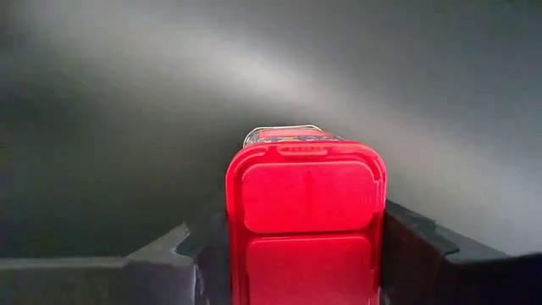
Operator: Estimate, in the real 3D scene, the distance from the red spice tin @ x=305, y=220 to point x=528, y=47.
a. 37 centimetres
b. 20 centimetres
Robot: b
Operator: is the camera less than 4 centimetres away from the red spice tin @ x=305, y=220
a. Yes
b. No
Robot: b
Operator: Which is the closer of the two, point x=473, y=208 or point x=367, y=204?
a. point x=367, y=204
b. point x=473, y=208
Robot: a
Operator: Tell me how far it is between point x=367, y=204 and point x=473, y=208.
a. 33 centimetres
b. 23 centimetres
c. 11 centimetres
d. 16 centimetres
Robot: d
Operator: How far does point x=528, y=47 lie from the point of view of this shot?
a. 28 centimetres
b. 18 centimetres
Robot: b
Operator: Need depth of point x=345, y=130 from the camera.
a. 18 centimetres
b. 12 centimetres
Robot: a
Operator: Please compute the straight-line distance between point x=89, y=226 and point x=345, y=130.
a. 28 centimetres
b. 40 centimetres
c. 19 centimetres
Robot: c
